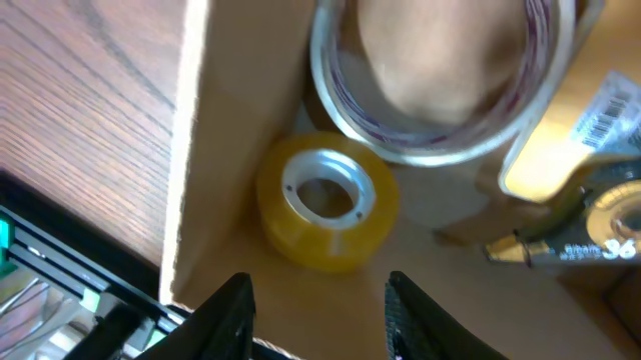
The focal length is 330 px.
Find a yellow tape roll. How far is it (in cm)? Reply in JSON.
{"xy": [331, 243], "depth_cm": 11.8}
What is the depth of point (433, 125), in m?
0.150
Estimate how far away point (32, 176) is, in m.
0.235
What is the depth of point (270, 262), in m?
0.117
